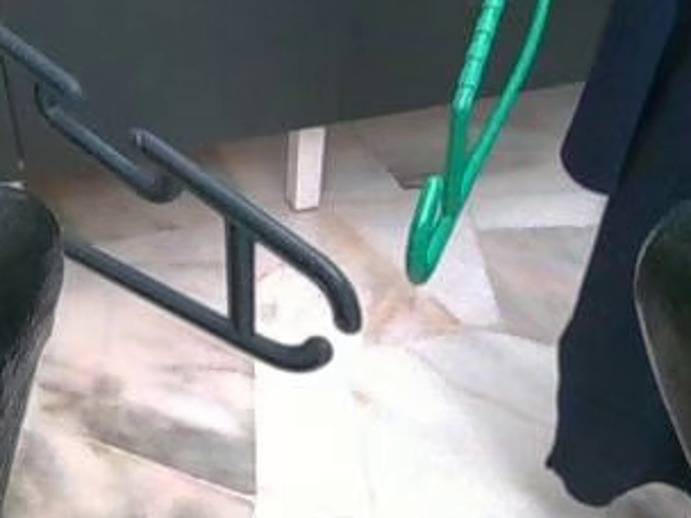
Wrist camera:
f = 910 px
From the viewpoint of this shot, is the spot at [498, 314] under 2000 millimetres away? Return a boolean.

True

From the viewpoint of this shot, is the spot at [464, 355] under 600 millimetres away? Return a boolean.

False

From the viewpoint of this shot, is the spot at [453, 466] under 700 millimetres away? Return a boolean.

False

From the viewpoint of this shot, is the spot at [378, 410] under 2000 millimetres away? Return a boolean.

True

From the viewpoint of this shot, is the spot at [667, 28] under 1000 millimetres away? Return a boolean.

True

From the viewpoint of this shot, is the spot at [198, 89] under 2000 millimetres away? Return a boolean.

True

